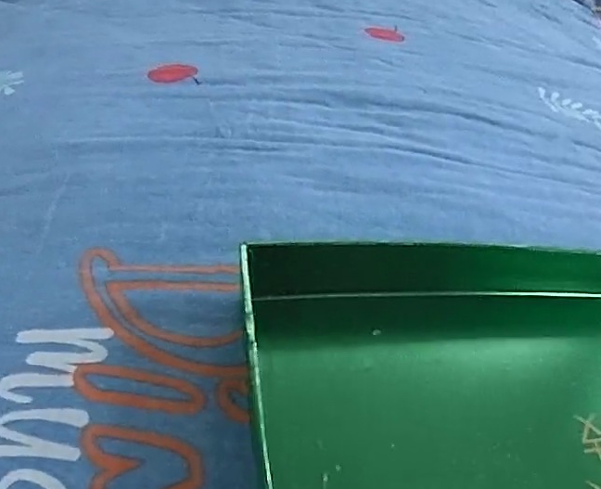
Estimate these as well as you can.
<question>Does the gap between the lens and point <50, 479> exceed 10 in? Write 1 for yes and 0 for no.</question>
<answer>0</answer>
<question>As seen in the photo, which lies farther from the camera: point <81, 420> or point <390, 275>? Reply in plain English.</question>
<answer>That's point <390, 275>.</answer>
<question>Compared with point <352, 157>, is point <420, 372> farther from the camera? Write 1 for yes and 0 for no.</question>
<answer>0</answer>
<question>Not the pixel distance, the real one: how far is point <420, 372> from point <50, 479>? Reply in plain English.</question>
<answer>Close to 6.3 in.</answer>
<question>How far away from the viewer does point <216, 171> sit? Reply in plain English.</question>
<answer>It's 13.8 in away.</answer>
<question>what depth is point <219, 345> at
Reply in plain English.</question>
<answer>Depth: 9.6 in.</answer>
